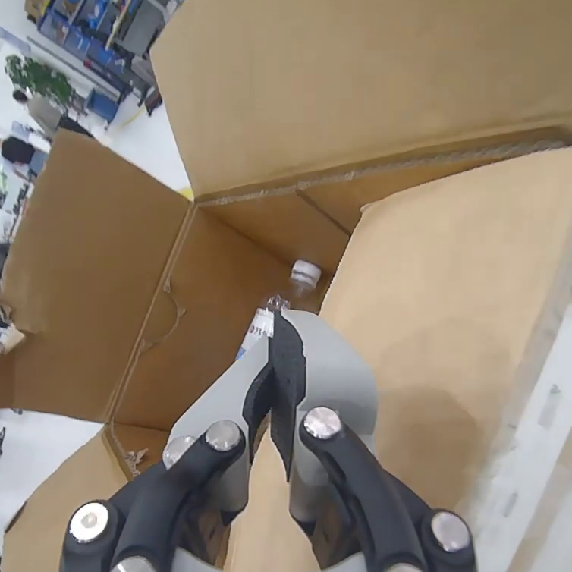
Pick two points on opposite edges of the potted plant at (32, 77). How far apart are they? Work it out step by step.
Real size ~ 115.8 cm
Edges: (5, 65), (78, 97)
Size in the image = sqrt((78 - 5)**2 + (97 - 65)**2) = 80 px
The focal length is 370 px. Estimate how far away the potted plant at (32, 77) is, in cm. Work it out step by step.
Distance = focal length * real size / size in the image = 370 * 115.8 / 80 = 535.6 cm
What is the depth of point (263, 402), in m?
0.107
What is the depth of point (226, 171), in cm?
26.9
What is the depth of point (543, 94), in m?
0.106
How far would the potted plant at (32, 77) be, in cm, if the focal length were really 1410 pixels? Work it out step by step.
Distance = focal length * real size / size in the image = 1410 * 115.8 / 80 = 2041.0 cm
